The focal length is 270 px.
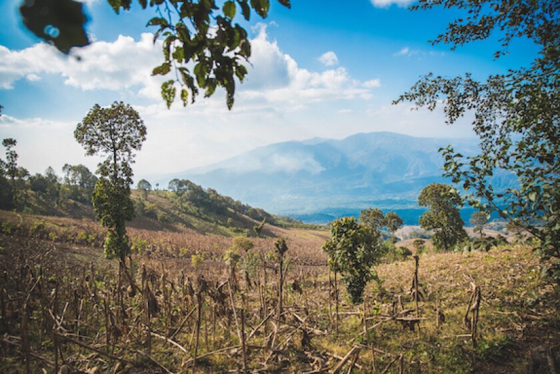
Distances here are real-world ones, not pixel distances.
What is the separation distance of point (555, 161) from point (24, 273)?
11096 mm

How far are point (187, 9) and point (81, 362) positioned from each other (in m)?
5.77

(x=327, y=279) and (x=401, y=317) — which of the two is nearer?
(x=401, y=317)

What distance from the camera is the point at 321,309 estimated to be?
720 centimetres

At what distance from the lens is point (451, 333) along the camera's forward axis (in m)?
5.79

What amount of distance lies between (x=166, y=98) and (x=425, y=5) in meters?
7.09

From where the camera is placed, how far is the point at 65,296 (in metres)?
7.99

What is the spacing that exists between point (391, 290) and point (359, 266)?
2.19 meters

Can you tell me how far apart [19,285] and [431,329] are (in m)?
9.82

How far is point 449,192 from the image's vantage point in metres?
4.30

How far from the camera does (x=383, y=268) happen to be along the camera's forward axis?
15.8 meters

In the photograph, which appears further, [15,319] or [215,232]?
[215,232]

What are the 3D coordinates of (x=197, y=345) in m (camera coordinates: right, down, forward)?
(-1.18, 2.25, 3.78)

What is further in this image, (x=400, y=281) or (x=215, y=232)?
(x=215, y=232)

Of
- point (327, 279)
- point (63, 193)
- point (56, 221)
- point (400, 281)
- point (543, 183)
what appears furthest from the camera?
point (63, 193)

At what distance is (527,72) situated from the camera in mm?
4949

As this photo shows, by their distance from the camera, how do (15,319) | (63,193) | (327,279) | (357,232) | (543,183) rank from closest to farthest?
(543,183) < (15,319) < (357,232) < (327,279) < (63,193)

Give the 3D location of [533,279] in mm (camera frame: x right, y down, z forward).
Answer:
(7455, 2723, 7793)

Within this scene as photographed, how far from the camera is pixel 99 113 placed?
523 inches

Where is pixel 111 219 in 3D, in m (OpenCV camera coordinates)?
(-8.20, 1.58, 12.86)

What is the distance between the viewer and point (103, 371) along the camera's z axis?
4621mm

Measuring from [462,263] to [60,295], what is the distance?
14811 millimetres

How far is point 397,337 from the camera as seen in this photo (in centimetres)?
596
